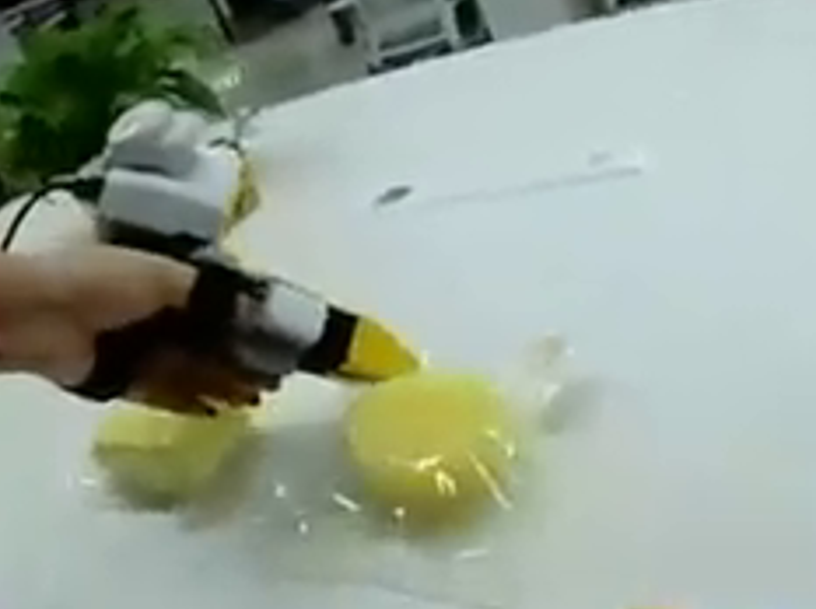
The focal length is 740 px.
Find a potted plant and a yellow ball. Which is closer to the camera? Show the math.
Potted plant: at (40, 124), depth ≈ 92.4 cm
Yellow ball: at (436, 432), depth ≈ 32.9 cm
Depths: 32.9 < 92.4
Answer: yellow ball
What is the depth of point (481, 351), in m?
0.440
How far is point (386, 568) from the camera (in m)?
0.321
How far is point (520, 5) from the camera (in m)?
3.078
